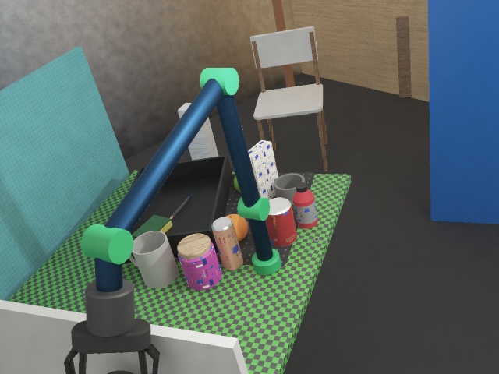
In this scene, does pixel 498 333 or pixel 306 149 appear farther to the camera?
pixel 306 149

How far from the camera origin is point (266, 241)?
1204 mm

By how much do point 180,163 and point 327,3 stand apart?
3.154 metres

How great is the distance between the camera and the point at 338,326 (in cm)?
227.0

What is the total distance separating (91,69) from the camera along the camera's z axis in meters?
3.751

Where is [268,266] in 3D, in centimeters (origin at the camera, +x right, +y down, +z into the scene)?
(4.6, 19.1, 122.1)

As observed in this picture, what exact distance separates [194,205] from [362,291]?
118.8cm

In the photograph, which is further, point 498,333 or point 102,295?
point 498,333

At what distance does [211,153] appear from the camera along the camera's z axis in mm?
2842

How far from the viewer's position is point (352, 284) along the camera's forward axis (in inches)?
97.30

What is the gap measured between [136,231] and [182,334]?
26.95 inches

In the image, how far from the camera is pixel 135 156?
4.168m

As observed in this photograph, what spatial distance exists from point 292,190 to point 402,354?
105.0 centimetres

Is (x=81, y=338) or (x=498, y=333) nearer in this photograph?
(x=81, y=338)

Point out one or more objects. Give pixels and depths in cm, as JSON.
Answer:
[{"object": "can", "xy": [281, 223], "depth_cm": 127.3}, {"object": "bottle", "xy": [305, 206], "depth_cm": 132.4}]

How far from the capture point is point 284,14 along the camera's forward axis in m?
4.656

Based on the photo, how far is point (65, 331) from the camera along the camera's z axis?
3.047 ft

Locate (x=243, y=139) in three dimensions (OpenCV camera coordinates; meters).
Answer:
(-0.012, -0.098, 1.061)
